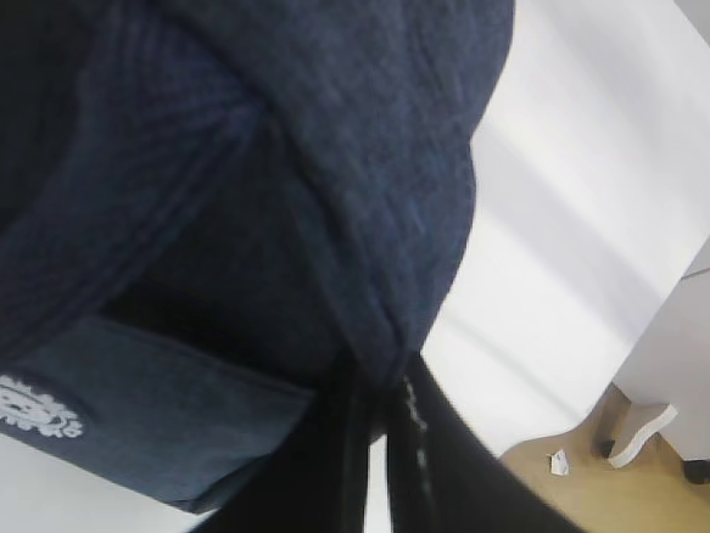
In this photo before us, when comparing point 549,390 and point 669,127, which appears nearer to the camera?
point 549,390

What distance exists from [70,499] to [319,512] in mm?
189

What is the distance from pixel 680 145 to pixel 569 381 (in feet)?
0.771

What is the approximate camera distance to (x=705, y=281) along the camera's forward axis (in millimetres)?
975

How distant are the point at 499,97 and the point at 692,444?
4.119 feet

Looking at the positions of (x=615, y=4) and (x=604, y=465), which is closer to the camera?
(x=615, y=4)

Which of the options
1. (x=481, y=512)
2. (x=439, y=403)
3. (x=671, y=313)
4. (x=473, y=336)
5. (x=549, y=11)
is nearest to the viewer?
(x=481, y=512)

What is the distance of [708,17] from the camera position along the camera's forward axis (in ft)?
2.244

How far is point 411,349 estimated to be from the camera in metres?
0.110

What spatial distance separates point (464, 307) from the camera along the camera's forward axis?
32.0cm

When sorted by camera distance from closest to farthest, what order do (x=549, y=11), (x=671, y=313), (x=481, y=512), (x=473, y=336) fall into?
(x=481, y=512)
(x=473, y=336)
(x=549, y=11)
(x=671, y=313)

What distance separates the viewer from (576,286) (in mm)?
360

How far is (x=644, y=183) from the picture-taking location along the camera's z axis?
1.379 ft

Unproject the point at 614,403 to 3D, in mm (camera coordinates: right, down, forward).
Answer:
(616, 324, 1438)

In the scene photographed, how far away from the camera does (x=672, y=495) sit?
1424mm

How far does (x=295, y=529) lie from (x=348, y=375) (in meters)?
0.041

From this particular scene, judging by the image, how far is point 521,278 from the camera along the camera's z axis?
0.344m

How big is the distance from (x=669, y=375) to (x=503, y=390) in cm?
106.0

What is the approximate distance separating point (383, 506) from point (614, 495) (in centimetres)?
128.3

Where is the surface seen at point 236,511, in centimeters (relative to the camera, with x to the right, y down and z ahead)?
(-1.3, 2.7, 6.9)

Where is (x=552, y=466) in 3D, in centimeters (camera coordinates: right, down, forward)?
(42.3, 42.8, 130.8)

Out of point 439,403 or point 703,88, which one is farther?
point 703,88

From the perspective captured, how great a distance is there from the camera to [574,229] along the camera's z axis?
0.375m
